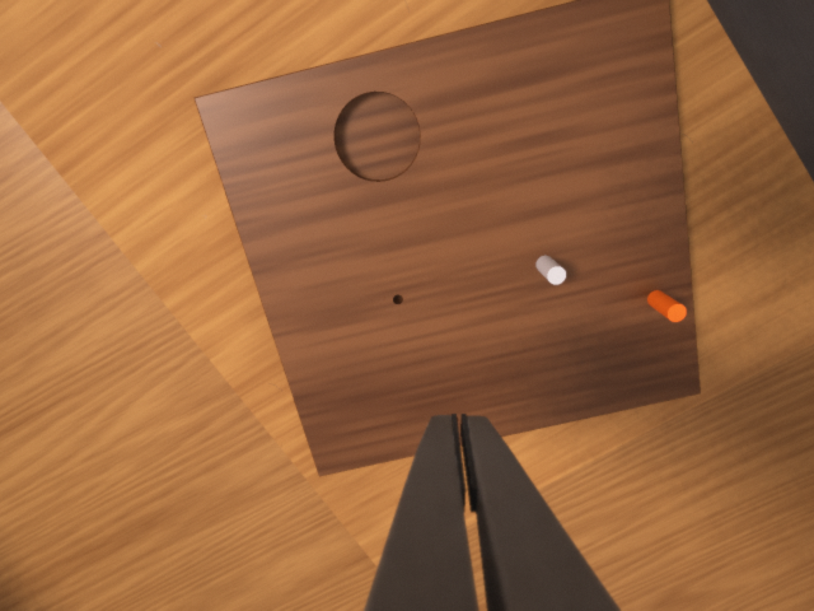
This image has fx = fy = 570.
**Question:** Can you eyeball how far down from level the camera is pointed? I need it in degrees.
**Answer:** 72 deg

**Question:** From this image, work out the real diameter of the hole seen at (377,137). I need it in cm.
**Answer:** 3 cm

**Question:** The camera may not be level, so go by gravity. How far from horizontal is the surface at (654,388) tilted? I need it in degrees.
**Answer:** 0 deg

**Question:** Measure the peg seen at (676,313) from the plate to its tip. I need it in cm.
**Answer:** 2 cm

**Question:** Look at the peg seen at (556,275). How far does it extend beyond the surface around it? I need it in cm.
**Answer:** 2 cm

